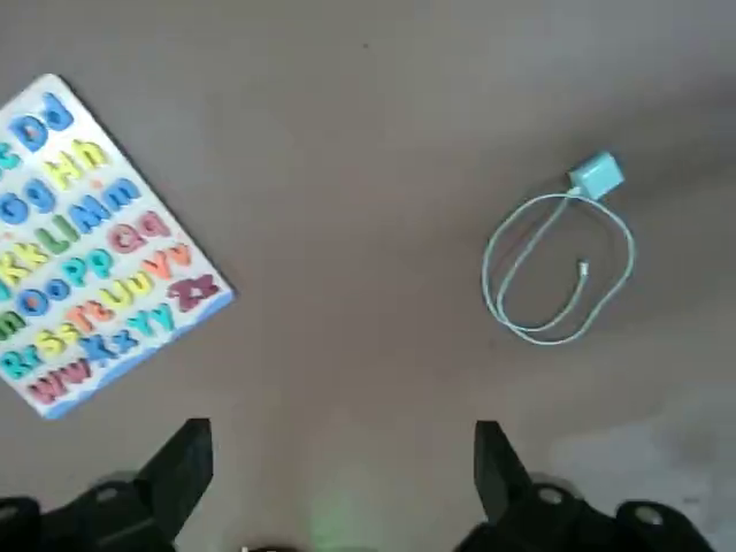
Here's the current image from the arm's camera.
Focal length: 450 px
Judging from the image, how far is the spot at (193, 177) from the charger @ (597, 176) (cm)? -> about 46.3 cm
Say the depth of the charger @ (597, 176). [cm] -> about 51.4 cm
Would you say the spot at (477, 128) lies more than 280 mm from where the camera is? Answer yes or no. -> yes
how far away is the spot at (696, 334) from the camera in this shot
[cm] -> about 61.9 cm
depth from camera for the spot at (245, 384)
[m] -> about 0.584 m
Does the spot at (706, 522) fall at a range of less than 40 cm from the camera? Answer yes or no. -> no
